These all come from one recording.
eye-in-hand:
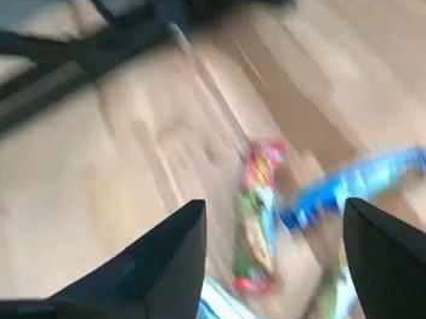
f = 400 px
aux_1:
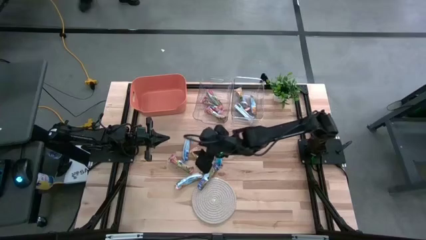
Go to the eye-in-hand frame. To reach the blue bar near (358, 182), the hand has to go right.
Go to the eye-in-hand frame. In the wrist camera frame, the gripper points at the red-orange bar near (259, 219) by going down.
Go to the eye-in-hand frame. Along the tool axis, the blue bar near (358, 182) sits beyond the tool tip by 18.8 centimeters.
